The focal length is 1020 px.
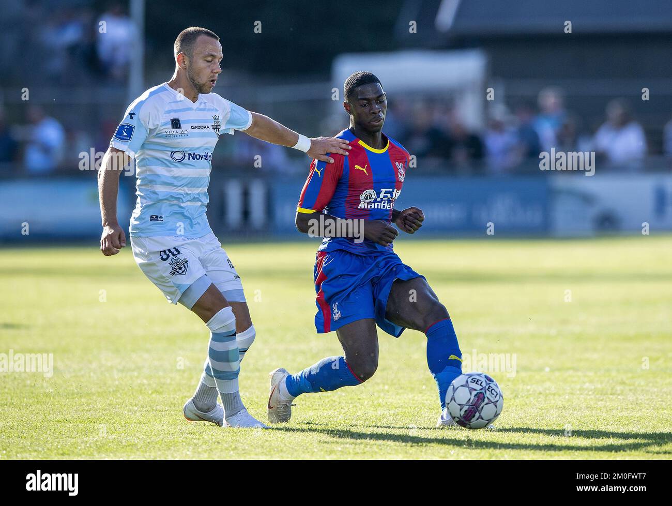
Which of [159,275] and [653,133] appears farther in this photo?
[653,133]

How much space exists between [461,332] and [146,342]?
10.6ft

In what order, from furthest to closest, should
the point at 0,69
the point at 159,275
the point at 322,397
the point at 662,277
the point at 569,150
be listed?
the point at 0,69 → the point at 569,150 → the point at 662,277 → the point at 322,397 → the point at 159,275

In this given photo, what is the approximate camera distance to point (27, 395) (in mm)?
7562

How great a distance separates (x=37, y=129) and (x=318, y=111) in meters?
7.61

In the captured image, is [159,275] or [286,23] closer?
[159,275]

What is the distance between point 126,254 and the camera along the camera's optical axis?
73.3ft

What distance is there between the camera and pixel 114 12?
27.2m

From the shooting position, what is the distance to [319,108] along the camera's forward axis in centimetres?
2802

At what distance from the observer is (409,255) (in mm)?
19484

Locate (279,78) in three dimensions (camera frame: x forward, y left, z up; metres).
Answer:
(42.06, 2.32, 7.17)

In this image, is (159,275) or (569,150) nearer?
(159,275)

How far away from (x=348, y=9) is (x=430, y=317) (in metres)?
38.0

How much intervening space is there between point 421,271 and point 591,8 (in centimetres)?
1897

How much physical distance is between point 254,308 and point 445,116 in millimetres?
14947

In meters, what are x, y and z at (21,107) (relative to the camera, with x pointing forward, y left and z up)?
(25.92, 7.96, 3.69)

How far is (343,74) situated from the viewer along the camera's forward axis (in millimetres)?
30047

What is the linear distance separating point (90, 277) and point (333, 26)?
27.8 meters

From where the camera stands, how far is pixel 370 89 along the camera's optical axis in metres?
6.54

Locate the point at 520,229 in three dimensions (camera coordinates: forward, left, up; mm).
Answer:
(24453, -4410, 567)

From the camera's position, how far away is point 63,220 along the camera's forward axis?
23.1m

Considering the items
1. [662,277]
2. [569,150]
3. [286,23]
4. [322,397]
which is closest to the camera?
[322,397]

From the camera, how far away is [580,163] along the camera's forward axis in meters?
24.4
